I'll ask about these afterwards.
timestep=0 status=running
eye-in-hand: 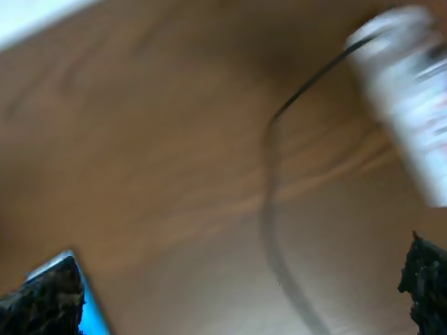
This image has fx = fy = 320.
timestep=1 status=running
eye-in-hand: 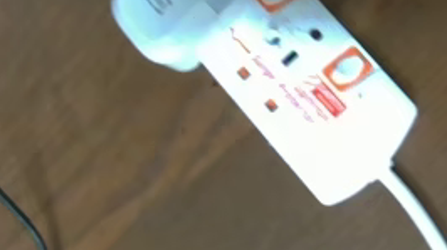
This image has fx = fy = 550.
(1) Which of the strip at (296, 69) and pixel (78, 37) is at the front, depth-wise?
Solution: the strip at (296, 69)
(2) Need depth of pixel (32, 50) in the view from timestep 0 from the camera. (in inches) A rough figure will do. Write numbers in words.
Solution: eighteen inches
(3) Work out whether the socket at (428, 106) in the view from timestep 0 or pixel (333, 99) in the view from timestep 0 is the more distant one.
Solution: pixel (333, 99) in the view from timestep 0
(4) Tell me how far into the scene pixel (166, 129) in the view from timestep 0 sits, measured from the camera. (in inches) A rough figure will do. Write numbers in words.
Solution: fifteen inches
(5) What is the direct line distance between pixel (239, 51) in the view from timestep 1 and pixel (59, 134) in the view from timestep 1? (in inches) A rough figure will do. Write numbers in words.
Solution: five inches
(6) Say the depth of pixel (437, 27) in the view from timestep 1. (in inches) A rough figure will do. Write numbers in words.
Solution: eleven inches
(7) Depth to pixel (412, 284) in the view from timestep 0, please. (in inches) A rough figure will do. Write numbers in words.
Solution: three inches
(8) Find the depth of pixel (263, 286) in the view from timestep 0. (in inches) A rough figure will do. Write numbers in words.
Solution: fourteen inches
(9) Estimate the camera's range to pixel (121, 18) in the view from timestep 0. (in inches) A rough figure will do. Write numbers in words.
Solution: seventeen inches
